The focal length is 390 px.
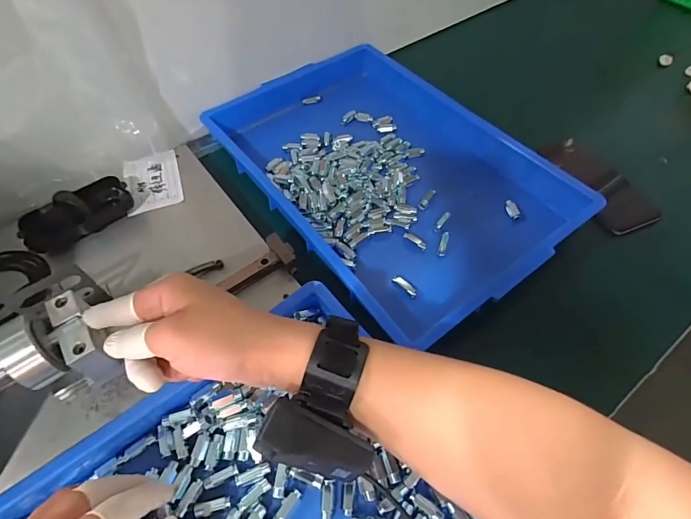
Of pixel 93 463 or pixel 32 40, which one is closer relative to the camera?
pixel 93 463

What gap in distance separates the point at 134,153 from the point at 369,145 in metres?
0.29

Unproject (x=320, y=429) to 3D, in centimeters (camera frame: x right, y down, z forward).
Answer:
(-1.6, 10.5, 24.2)

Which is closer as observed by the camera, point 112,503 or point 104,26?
point 112,503

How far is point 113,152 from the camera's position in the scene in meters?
0.47

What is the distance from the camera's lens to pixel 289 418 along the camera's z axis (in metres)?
0.24

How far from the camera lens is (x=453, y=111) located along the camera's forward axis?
0.54 meters

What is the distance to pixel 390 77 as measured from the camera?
22.95 inches

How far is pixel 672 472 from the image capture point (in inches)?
8.84

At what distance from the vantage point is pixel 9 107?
1.291 feet

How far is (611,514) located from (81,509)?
0.30m

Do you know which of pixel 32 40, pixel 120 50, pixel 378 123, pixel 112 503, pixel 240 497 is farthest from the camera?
pixel 378 123

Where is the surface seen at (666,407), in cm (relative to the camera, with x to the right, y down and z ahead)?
(98.6, 45.3, 120.8)

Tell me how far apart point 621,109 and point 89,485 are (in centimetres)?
86.8

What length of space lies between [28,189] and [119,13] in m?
0.22

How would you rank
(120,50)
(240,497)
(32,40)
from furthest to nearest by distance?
(120,50) > (32,40) > (240,497)

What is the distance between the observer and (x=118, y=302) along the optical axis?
281 mm

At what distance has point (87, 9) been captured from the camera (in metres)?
0.39

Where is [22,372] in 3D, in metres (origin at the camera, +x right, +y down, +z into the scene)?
(-0.225, 0.079, 0.273)

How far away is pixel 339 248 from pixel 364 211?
6.2 centimetres

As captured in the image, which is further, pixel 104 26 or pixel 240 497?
pixel 104 26

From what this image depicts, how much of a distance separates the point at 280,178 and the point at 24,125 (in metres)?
0.27

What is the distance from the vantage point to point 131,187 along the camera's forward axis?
18.58 inches
